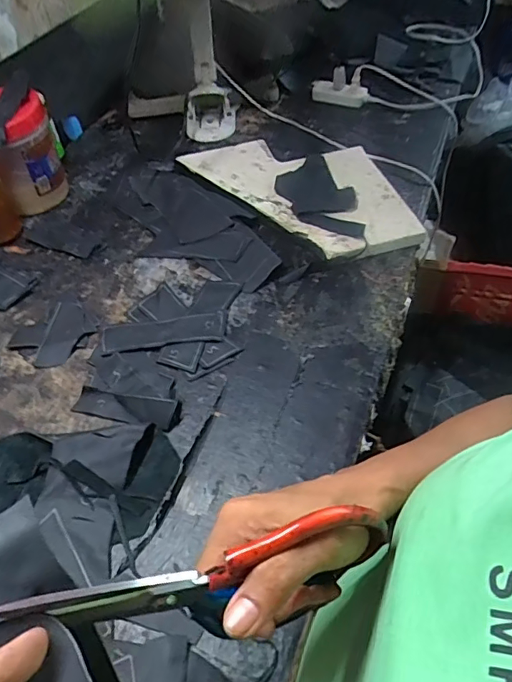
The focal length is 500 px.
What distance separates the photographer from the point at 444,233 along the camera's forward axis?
1.187 m

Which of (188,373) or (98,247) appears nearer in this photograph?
(188,373)

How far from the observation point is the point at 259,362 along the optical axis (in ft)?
1.785

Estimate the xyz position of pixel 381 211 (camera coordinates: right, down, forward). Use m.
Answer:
(0.169, -0.175, 0.670)

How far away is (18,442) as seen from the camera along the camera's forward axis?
480 millimetres

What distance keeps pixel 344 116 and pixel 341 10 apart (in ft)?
1.032

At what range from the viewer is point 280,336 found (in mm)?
566

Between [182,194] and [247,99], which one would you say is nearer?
[182,194]

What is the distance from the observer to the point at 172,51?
79.8cm

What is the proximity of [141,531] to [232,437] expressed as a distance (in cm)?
11.8

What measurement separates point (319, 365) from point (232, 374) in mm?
94

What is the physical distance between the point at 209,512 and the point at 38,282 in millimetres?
395

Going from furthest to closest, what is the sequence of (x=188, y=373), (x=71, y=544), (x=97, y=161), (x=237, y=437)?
(x=97, y=161)
(x=188, y=373)
(x=237, y=437)
(x=71, y=544)

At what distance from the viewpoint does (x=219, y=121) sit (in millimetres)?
863

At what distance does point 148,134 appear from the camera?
2.913 ft

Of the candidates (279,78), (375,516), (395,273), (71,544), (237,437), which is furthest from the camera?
(279,78)

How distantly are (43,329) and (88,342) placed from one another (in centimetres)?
6.0

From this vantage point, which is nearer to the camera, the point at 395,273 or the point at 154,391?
the point at 154,391

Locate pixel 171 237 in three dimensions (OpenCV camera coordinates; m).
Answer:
(-0.116, -0.142, 0.682)

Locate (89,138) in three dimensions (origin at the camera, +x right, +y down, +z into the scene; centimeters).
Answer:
(-29.4, -35.9, 87.8)

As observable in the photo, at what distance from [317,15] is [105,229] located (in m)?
0.712

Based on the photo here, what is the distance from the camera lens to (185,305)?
0.602m

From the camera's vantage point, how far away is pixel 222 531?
0.861 ft
